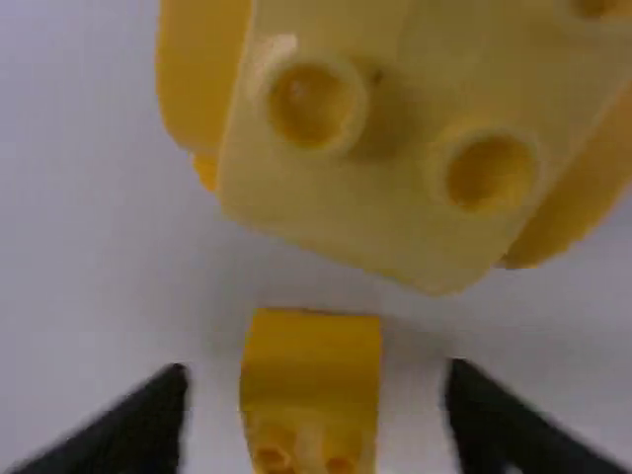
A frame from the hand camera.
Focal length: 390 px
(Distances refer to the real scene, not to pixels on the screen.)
The Euclidean distance from the point at (76, 69) to the point at (242, 244) measures 4.8 cm.
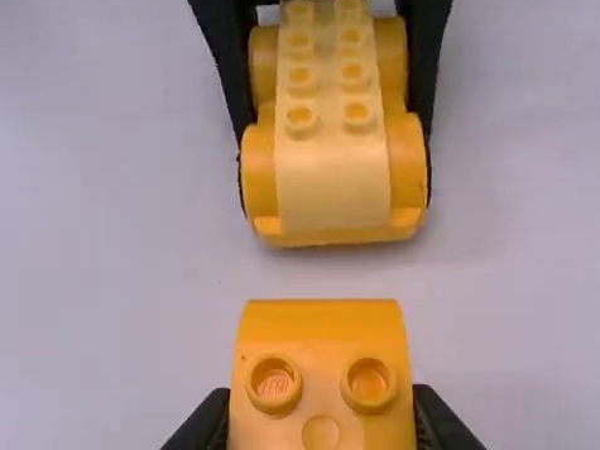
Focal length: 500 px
The Euclidean distance from the point at (360, 446) to the point at (66, 348) measures 11.3 cm.
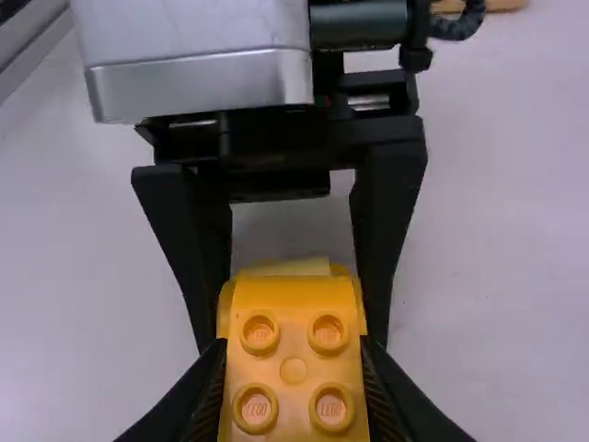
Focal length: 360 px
The Euclidean distance from the point at (497, 54) to the point at (302, 143) measures 27.9 cm.
